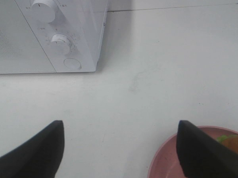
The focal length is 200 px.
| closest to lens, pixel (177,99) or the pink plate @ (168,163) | the pink plate @ (168,163) |
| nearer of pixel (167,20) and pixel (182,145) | pixel (182,145) |
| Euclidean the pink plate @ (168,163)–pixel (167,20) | 37.8 cm |
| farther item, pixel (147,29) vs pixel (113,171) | pixel (147,29) |
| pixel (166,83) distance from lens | 42.0 cm |
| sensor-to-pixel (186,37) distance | 49.4 cm |
